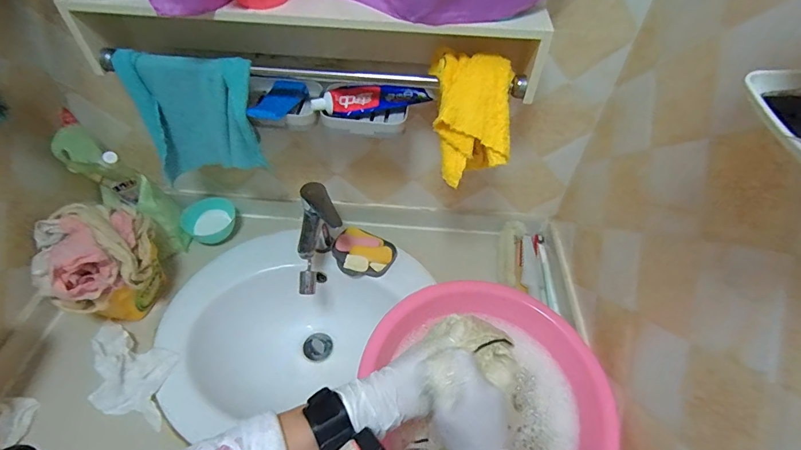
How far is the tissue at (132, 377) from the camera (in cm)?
66.9
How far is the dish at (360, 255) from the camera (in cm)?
81.4
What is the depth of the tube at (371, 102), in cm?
61.5
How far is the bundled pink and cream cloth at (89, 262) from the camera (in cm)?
64.2
